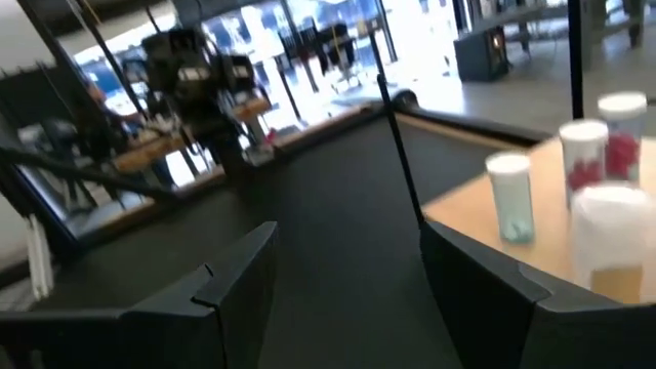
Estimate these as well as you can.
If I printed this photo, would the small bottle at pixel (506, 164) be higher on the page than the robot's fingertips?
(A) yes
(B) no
(A)
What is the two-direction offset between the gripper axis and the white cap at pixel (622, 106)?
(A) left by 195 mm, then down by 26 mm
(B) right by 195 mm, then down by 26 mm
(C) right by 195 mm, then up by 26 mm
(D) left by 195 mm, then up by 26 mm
(C)
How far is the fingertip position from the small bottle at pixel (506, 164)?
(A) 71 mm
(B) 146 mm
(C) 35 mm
(B)
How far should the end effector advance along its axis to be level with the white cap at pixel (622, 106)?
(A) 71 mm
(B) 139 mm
(B)
